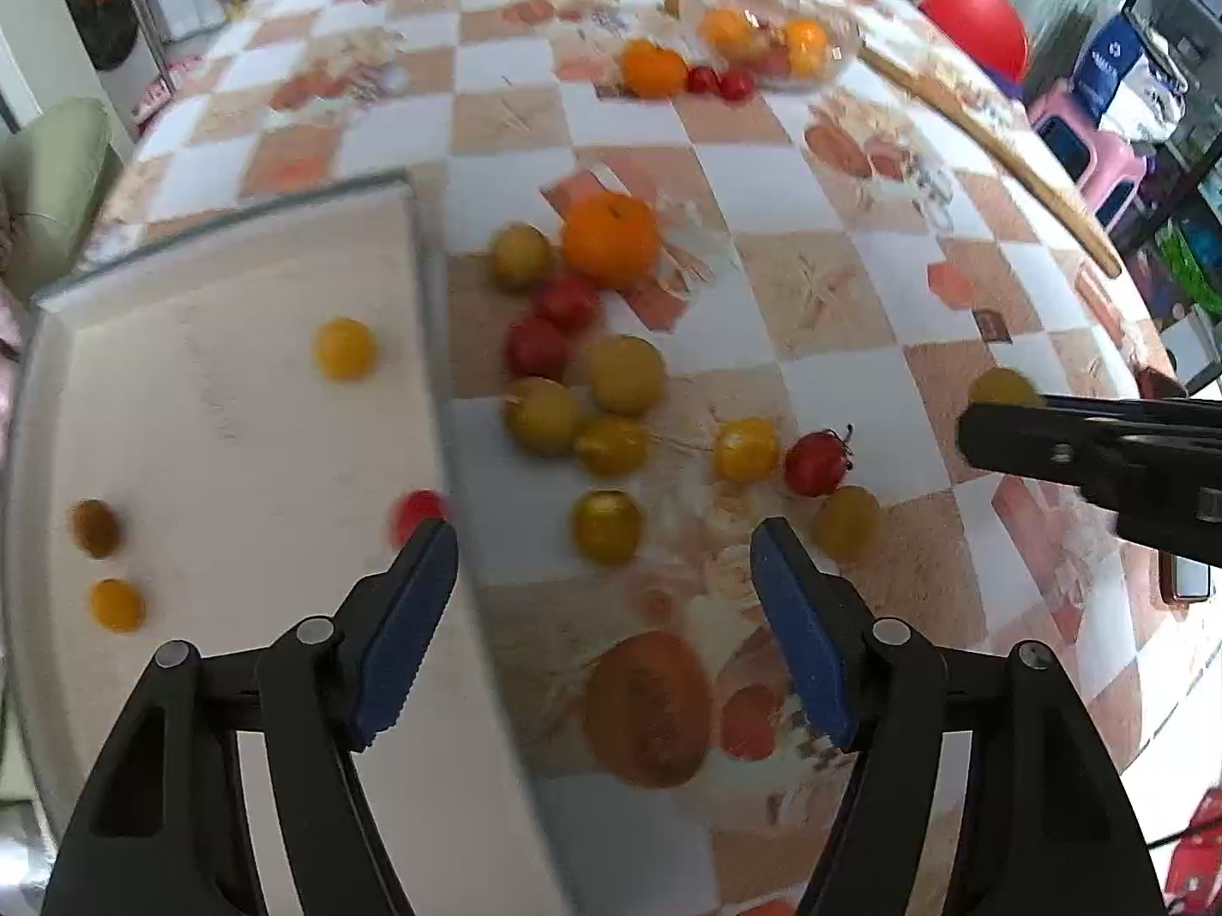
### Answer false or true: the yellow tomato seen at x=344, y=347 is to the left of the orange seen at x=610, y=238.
true

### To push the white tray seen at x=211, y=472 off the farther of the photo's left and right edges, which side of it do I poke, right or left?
left

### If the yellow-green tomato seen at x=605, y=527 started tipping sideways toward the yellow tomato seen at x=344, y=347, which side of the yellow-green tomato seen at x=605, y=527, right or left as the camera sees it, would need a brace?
left

